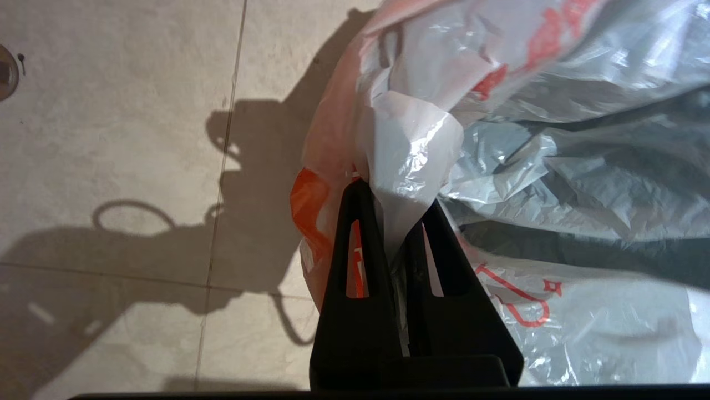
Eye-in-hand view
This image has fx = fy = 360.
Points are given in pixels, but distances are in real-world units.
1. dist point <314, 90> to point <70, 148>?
27.2 centimetres.
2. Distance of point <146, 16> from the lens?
37.8 centimetres.
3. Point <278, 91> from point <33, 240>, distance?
31.6 centimetres.
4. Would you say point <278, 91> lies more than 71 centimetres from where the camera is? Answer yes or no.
No.
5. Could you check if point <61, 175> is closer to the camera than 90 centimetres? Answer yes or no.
Yes.
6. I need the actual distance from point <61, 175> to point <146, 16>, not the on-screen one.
19.4 centimetres.
